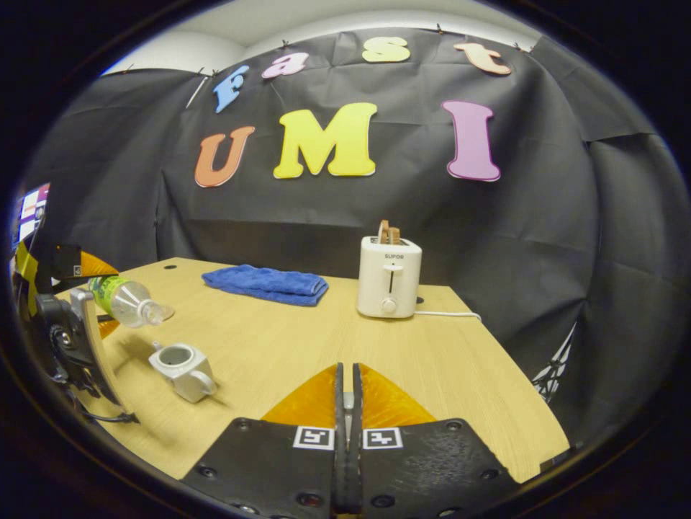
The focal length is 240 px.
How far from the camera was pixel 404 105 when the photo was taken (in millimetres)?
564

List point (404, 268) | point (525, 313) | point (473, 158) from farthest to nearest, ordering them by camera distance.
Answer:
point (525, 313), point (473, 158), point (404, 268)

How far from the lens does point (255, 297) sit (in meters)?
0.550

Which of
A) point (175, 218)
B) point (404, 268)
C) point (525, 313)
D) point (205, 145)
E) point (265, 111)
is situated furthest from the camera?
point (175, 218)

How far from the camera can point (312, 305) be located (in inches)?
20.85

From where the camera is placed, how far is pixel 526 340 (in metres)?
0.546

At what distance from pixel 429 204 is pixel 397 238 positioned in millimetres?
196

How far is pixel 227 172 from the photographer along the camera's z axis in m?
0.792

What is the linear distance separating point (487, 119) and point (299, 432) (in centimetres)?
80.9

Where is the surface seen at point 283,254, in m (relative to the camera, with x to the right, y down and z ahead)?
(-0.218, -0.022, 0.784)

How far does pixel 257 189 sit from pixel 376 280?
0.597 m

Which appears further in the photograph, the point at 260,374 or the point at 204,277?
the point at 204,277

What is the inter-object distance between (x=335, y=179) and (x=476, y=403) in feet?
2.365

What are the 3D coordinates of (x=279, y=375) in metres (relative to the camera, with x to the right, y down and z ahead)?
(-0.091, 0.178, 0.266)

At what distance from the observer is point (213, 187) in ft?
2.679

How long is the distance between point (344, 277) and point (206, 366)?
58.5 centimetres

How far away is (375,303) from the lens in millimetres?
468

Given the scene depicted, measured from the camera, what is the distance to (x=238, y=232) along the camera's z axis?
0.808 metres

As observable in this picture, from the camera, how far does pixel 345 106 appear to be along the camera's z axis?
2.036 ft

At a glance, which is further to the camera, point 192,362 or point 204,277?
point 204,277

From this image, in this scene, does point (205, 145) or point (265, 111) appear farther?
point (205, 145)

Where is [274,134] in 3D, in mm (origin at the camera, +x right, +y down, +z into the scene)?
(-271, -537, 717)

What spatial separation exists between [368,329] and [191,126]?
1356 mm
